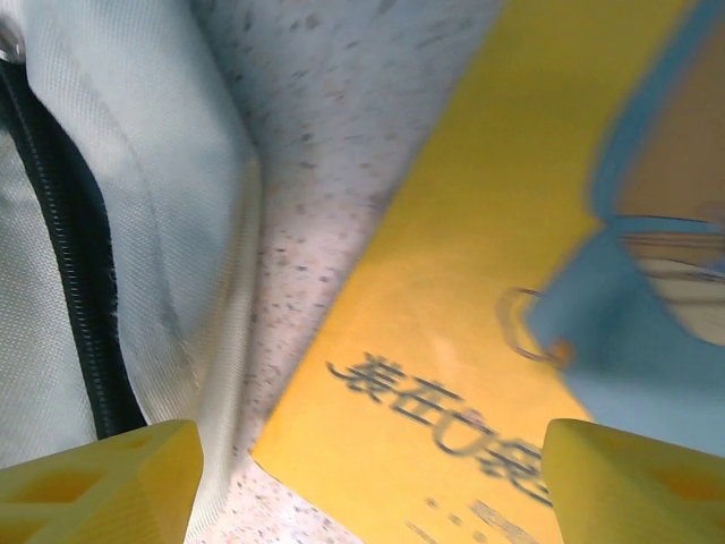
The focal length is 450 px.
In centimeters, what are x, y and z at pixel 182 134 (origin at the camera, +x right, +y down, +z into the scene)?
(-4.6, -3.6, 11.1)

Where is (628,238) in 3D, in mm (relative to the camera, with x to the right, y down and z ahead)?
(55, -8, 92)

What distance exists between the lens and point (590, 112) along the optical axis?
8.7cm

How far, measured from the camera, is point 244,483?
176mm

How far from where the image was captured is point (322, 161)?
12.0 cm

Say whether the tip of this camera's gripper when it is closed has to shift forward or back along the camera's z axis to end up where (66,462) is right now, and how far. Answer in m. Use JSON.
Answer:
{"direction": "back", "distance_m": 0.021}

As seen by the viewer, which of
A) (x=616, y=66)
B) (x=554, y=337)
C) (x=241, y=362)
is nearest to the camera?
(x=616, y=66)

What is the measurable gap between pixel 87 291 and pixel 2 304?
0.071 feet

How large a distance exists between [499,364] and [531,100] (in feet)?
0.203

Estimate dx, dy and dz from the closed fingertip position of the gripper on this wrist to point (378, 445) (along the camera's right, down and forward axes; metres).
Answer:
(0.003, 0.016, 0.040)

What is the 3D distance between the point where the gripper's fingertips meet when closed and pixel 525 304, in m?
0.047

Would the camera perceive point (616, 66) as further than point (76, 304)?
No

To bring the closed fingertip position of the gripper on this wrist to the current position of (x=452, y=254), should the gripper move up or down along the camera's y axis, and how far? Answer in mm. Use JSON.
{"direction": "up", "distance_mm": 40}

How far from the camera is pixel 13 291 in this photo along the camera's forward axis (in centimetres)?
11.4

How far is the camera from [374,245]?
114mm

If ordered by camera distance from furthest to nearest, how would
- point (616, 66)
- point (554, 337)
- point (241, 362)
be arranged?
point (241, 362), point (554, 337), point (616, 66)

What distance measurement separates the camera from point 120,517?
6.6 centimetres

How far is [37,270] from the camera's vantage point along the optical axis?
11.7 cm

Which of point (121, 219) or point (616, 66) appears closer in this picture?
point (616, 66)

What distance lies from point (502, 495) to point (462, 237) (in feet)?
0.249

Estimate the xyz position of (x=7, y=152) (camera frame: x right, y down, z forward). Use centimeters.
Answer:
(-9.3, -3.2, 11.5)

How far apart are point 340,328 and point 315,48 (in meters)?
0.073

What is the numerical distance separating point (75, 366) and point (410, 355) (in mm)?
91

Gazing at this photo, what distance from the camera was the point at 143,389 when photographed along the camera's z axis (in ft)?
0.349

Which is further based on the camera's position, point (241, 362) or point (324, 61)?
point (241, 362)

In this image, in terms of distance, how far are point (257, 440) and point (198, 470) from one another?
0.207ft

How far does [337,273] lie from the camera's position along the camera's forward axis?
0.430ft
